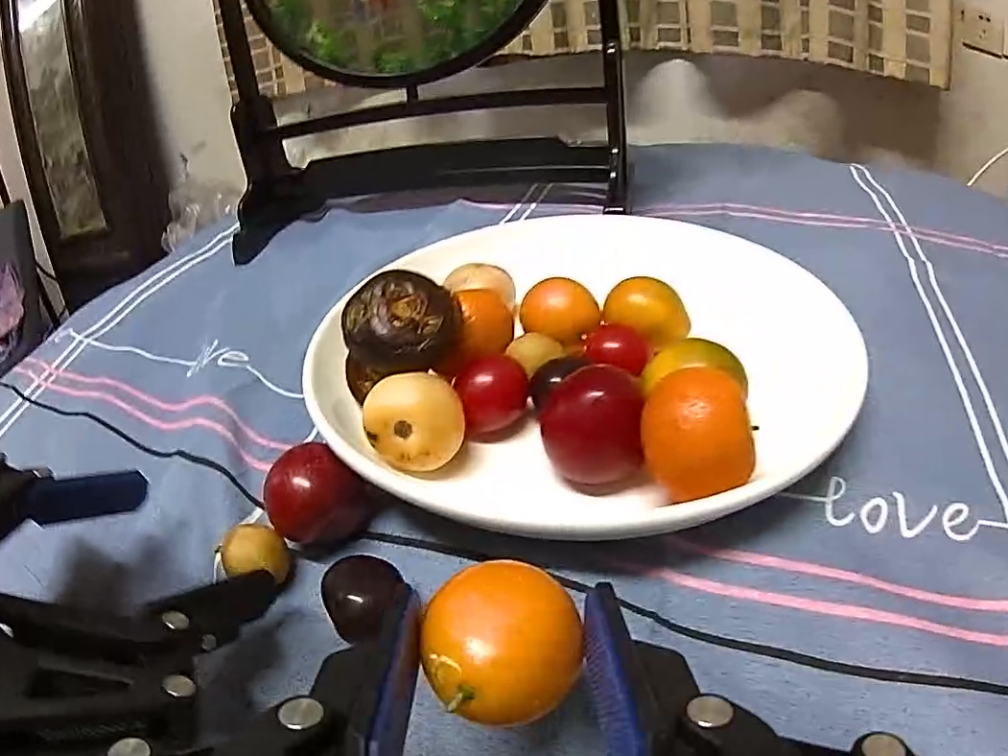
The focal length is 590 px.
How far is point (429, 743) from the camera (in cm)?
15.6
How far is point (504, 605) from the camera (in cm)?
11.4
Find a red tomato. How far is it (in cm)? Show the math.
Location: (490, 386)
Opposite edges: (484, 358), (503, 428)
Apparent size = sqrt((503 - 484)^2 + (428 - 358)^2) = 73 px
Actual size: about 2.9 cm
Distance from the camera = focal length * actual size / apparent size = 590 * 2.9 / 73 = 23.4 cm
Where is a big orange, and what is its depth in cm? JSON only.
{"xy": [501, 641], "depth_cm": 10.9}
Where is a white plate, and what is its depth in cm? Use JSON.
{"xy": [751, 299], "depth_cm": 28.5}
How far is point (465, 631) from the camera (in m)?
0.110
